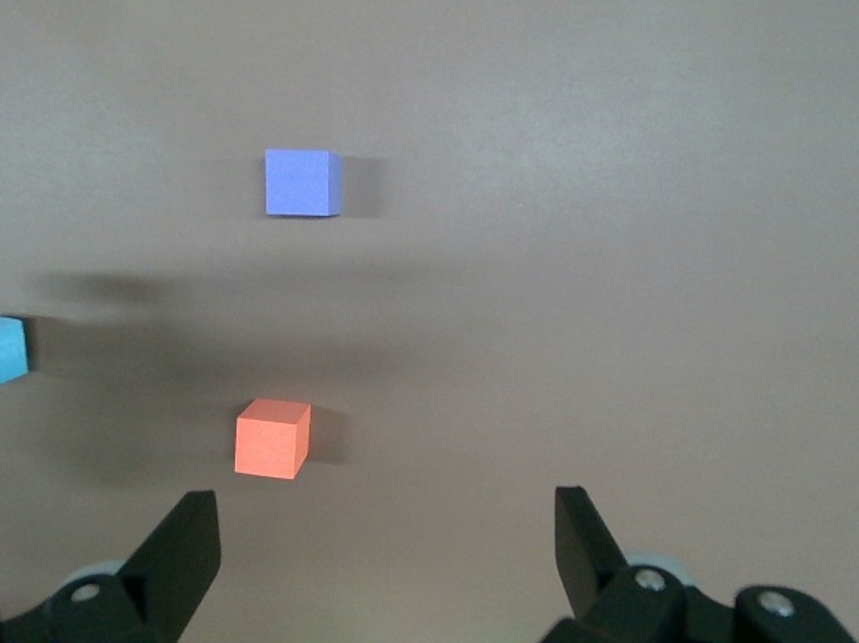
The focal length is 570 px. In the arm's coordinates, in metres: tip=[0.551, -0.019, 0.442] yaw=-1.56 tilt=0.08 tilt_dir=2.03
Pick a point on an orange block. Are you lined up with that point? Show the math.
Orange block: pixel (272, 438)
Going straight down, the gripper lands at: (441, 284)
Gap right in the image ~ -0.168 m
Gap up in the image ~ -0.148 m
Image right, in the arm's axes = (cos(yaw), sin(yaw)) = (cos(-1.56), sin(-1.56)) = (0.011, -1.000)
Image up, in the arm's axes = (-sin(yaw), cos(yaw)) = (1.000, 0.011)
Move = gap right * image right + gap up * image up = -0.168 * (0.011, -1.000) + (-0.148) * (1.000, 0.011) = (-0.150, 0.166) m
Goal = tip + move = (0.551, -0.019) + (-0.150, 0.166) = (0.401, 0.147) m
Distance to move = sqrt((-0.150)**2 + 0.166**2) = 0.224 m
Lined up (within 0.02 m)? 0.224 >= 0.02, so no
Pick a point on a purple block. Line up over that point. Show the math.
Purple block: pixel (299, 184)
Going straight down, the gripper lands at: (441, 284)
Gap right in the image ~ -0.128 m
Gap up in the image ~ 0.103 m
Image right, in the arm's axes = (cos(yaw), sin(yaw)) = (cos(-1.56), sin(-1.56)) = (0.011, -1.000)
Image up, in the arm's axes = (-sin(yaw), cos(yaw)) = (1.000, 0.011)
Move = gap right * image right + gap up * image up = -0.128 * (0.011, -1.000) + 0.103 * (1.000, 0.011) = (0.102, 0.129) m
Goal = tip + move = (0.551, -0.019) + (0.102, 0.129) = (0.653, 0.110) m
Distance to move = sqrt(0.102**2 + 0.129**2) = 0.164 m
Already lined up (within 0.02 m)? 0.164 >= 0.02, so no
